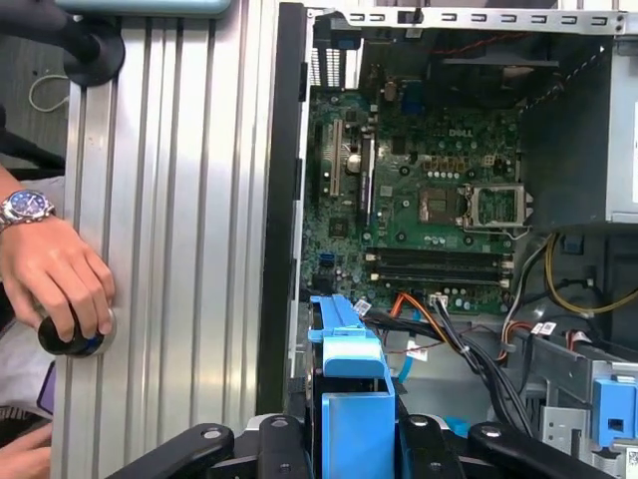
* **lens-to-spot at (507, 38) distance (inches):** 11.8
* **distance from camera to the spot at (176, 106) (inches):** 19.1
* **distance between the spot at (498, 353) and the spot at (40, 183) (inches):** 31.6
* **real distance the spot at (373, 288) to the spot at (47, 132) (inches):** 56.6
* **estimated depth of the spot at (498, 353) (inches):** 17.1
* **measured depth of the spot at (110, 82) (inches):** 19.3
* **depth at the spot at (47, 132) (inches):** 53.9
